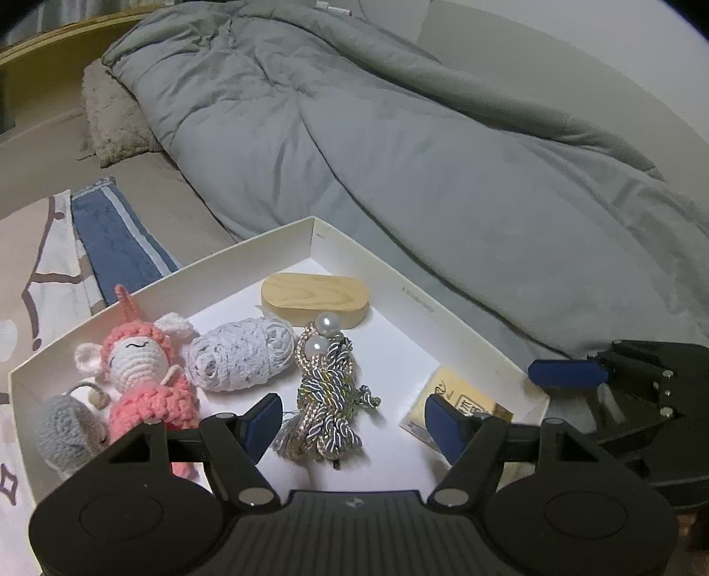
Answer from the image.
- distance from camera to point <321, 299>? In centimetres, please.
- Around 27.1 centimetres
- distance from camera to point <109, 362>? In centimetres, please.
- Around 17.4 centimetres
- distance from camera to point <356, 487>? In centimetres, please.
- Around 20.0 centimetres
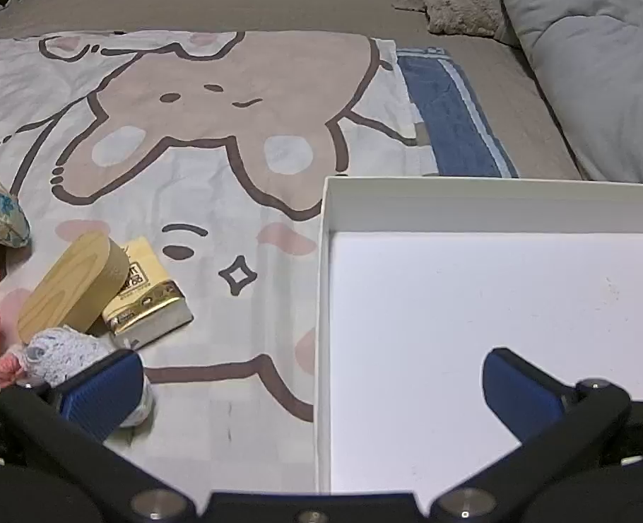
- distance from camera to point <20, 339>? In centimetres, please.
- Around 31.7 centimetres
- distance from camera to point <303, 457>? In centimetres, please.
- Around 27.4 centimetres
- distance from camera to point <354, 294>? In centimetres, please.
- Around 35.5 centimetres
